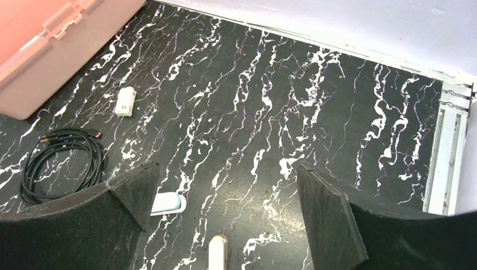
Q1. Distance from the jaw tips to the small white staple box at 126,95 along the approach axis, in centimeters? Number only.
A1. 30.6

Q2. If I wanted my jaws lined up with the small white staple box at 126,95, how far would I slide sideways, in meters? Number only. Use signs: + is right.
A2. -0.218

